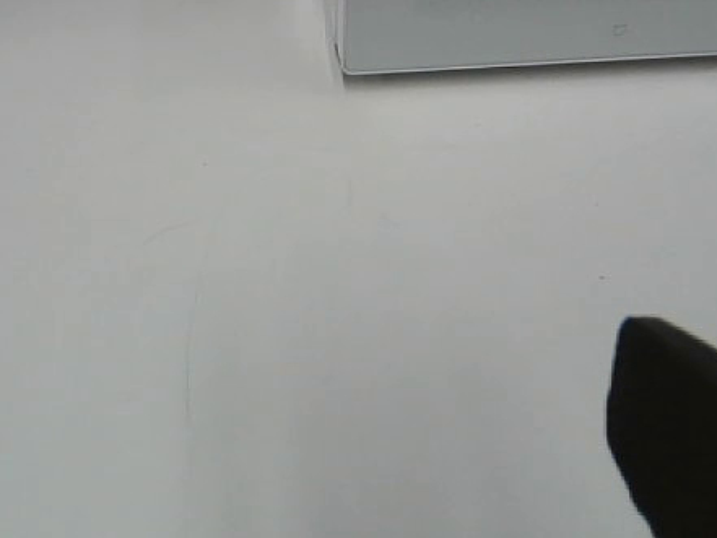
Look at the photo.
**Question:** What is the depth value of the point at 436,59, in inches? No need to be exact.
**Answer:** approximately 20 in

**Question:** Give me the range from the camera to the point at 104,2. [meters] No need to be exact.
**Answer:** approximately 0.59 m

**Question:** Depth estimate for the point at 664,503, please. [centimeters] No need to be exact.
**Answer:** approximately 11 cm

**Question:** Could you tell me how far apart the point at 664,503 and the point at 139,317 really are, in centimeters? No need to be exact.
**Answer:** approximately 34 cm

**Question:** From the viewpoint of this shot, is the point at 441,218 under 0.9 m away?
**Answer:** yep

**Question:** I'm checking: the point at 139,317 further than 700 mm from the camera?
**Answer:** nope

